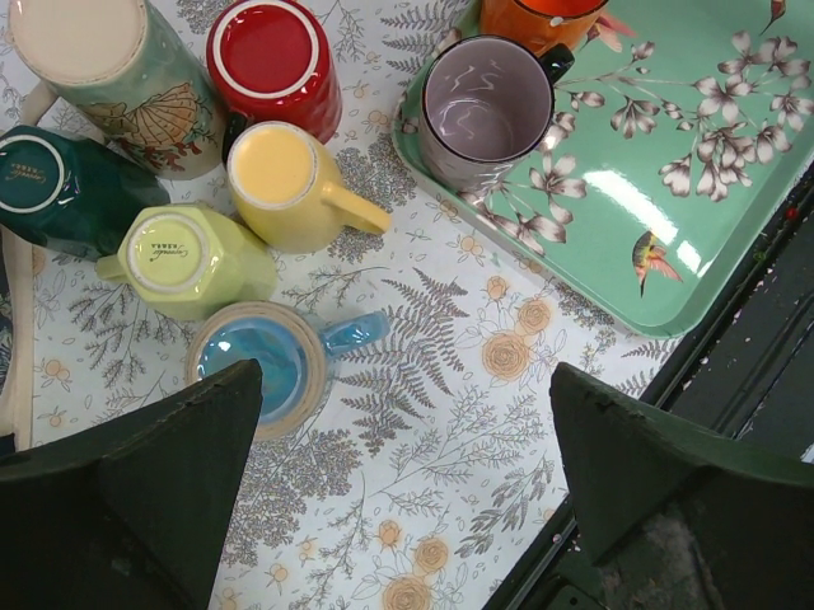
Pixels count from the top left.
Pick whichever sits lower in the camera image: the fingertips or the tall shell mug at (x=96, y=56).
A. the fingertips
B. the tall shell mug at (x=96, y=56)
A. the fingertips
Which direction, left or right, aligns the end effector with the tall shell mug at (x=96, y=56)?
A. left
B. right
A. left
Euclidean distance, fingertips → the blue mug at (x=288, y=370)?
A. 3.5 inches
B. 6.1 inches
B. 6.1 inches
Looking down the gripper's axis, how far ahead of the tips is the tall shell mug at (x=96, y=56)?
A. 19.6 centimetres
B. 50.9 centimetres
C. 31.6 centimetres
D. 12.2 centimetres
A. 19.6 centimetres
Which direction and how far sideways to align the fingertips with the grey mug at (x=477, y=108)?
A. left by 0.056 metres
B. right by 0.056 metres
B. right by 0.056 metres
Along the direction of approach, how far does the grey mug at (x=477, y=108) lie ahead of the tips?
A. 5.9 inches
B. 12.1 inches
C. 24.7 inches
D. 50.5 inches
B. 12.1 inches
